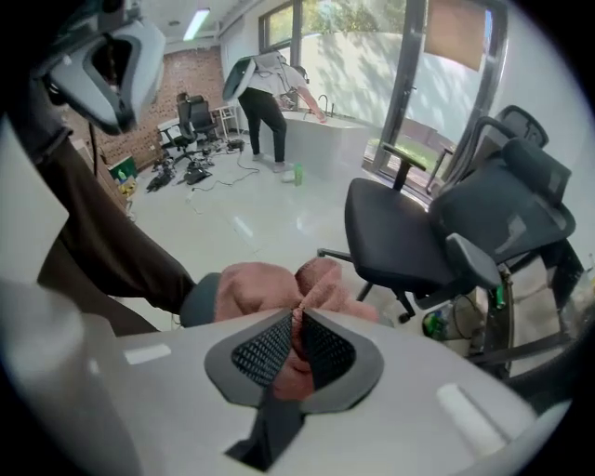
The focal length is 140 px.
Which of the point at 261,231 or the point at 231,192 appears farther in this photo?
the point at 231,192

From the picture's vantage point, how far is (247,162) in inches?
68.99

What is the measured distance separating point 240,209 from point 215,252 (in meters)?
0.45

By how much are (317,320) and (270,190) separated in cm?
139.1

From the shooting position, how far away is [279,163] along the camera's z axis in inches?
62.42

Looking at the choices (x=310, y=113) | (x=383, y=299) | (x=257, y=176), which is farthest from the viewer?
(x=310, y=113)

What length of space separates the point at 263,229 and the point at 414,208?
0.94 meters

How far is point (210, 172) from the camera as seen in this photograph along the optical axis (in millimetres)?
1610

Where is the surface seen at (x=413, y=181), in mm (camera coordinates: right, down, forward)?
(1535, -744, 1494)

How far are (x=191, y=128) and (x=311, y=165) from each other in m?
2.13

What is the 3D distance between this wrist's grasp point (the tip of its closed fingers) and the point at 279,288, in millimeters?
19

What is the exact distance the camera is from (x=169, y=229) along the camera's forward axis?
100.8 cm

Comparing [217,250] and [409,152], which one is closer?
[217,250]

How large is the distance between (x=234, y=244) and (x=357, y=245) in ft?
2.73

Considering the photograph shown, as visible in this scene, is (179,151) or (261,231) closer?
(261,231)

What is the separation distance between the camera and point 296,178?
1.37m

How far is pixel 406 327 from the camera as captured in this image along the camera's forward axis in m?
0.63

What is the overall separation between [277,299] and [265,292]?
1.3cm

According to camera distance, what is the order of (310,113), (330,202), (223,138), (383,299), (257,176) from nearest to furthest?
(383,299) < (330,202) < (257,176) < (310,113) < (223,138)

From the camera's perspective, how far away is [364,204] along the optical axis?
490 millimetres

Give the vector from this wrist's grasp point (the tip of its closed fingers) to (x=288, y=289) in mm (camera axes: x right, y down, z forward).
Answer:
(-1, -7, 14)

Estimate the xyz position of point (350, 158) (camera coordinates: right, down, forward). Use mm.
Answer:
(615, -937, 1483)

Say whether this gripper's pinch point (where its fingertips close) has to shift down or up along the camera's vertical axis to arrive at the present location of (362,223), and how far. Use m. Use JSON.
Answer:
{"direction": "up", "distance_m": 0.097}

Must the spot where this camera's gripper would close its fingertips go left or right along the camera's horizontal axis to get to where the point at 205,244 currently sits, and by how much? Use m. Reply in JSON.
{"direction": "left", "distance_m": 0.672}

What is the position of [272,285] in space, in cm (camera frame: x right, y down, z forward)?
(-2.3, 4.4, 12.3)

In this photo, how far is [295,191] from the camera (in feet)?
4.38

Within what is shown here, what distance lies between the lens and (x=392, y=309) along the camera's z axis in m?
0.70
